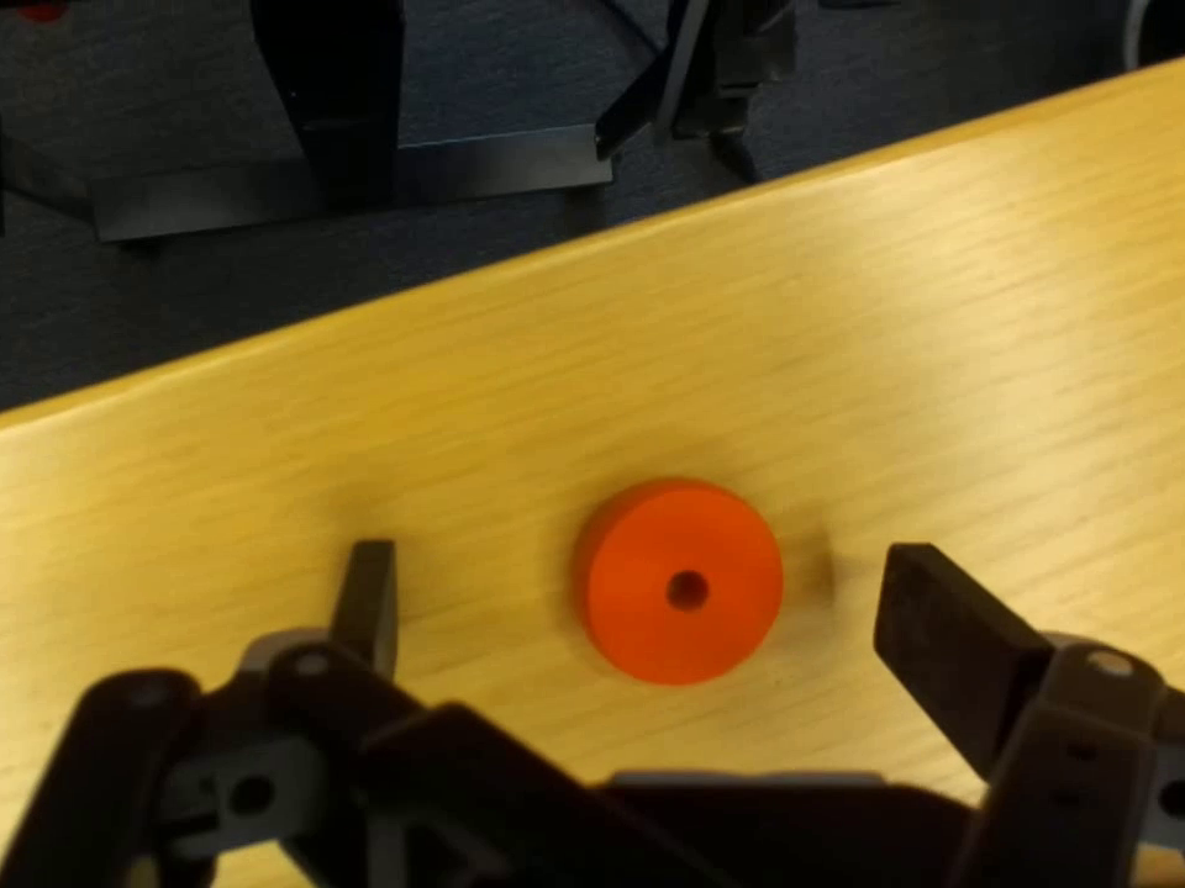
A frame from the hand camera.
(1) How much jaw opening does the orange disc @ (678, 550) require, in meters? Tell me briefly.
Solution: The physical width of the orange disc @ (678, 550) comes out to 0.036 m.
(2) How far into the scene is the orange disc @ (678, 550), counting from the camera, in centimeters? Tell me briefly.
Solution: The orange disc @ (678, 550) has a depth from the camera of 15.8 cm.
